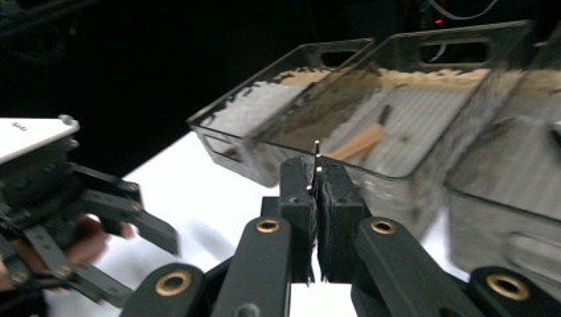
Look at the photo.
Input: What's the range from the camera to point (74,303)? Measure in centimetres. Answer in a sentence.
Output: From the lens, point (74,303) is about 31.2 cm away.
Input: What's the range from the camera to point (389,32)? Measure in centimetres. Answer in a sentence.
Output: From the lens, point (389,32) is about 130.5 cm away.
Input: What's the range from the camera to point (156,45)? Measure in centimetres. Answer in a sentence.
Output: From the lens, point (156,45) is about 101.2 cm away.
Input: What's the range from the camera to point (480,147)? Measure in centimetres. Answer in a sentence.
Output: From the lens, point (480,147) is about 18.9 cm away.
